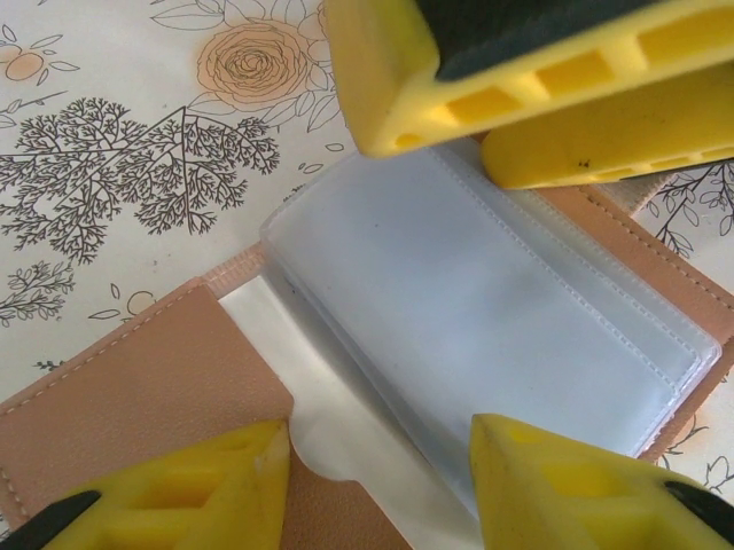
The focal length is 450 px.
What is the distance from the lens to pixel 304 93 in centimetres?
14.8

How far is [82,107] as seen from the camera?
0.474 feet

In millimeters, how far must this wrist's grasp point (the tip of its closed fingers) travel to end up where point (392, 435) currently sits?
13

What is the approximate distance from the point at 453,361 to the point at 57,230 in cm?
11.6

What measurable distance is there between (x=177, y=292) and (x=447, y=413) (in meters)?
0.076

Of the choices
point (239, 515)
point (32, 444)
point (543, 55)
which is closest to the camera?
point (543, 55)

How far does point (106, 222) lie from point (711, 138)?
150 mm

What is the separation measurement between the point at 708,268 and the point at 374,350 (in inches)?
3.87

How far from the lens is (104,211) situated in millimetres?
130

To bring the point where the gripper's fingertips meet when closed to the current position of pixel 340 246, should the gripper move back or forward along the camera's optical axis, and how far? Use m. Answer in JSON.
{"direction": "forward", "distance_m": 0.018}

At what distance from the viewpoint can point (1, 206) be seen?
0.130m

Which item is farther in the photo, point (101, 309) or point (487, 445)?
point (101, 309)

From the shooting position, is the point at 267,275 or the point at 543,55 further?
the point at 267,275

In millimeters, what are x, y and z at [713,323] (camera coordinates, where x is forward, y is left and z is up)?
(114, -88, -12)

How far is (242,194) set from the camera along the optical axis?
0.133 metres

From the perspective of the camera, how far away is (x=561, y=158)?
0.110m

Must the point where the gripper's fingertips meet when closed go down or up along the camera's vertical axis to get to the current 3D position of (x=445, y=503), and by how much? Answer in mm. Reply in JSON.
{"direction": "down", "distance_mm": 18}

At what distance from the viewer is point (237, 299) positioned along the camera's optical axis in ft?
0.391

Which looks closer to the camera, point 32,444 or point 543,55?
point 543,55

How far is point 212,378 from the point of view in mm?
108

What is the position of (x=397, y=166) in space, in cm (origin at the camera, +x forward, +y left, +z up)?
(12.3, -0.7, 3.0)

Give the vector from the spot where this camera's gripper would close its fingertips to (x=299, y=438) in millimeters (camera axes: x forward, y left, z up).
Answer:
(12, 19, -4)

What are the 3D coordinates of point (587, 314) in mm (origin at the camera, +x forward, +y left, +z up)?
(111, -54, -10)

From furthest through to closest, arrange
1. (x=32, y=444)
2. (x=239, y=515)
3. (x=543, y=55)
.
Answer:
(x=32, y=444)
(x=239, y=515)
(x=543, y=55)

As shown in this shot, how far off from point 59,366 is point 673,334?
15.3 cm

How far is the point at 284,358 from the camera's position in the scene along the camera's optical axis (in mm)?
113

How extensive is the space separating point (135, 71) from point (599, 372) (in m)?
0.170
